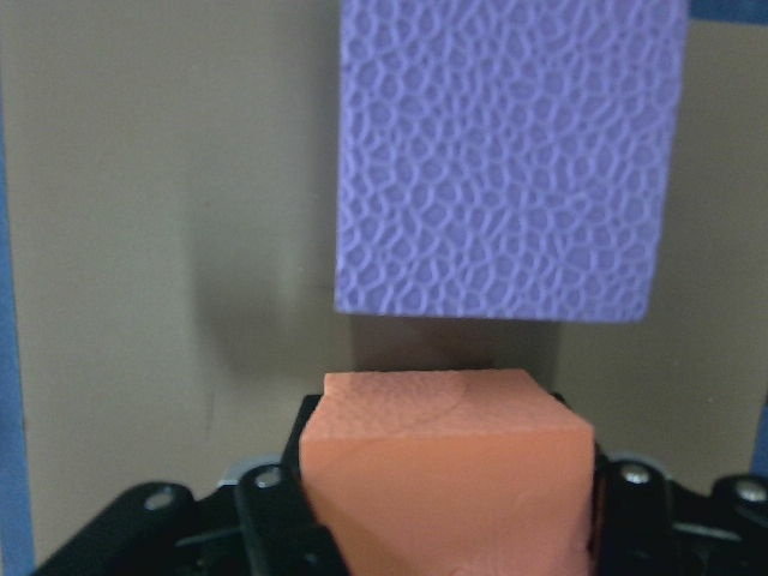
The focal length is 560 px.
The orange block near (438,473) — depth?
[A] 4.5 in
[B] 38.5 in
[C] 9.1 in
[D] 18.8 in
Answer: A
